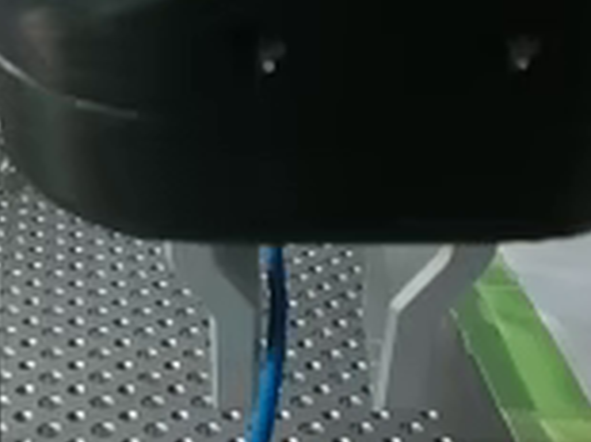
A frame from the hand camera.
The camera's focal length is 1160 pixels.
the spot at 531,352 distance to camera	52.1cm.
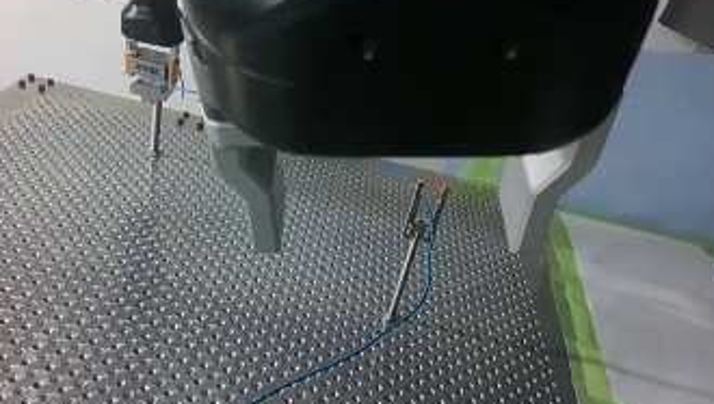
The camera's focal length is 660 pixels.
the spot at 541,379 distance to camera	67.6cm.
